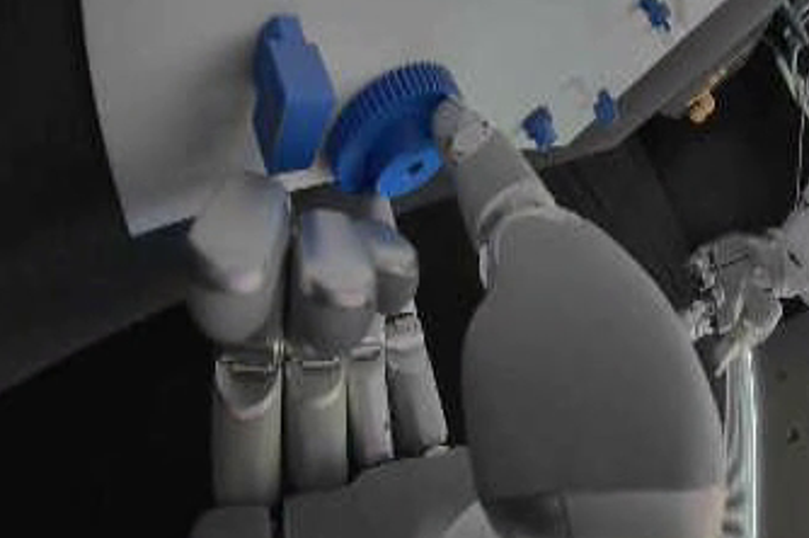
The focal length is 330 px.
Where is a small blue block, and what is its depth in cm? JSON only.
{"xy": [291, 86], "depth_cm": 6.0}
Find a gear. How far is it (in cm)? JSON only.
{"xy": [388, 124], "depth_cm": 11.3}
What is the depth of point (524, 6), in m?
0.113
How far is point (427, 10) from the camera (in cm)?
9.2
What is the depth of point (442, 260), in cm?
78.8
